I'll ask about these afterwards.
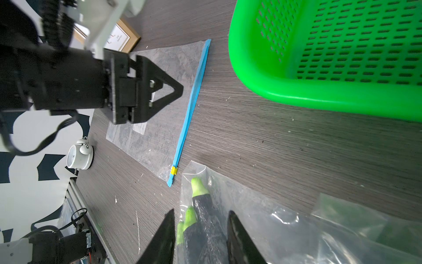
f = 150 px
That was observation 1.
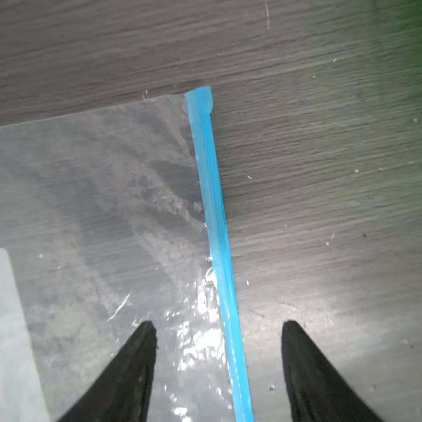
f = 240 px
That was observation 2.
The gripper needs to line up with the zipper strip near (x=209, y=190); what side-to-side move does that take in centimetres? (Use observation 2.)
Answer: 0.3 cm to the left.
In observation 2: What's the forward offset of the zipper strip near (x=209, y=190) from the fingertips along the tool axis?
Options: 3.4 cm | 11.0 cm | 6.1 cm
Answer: 6.1 cm
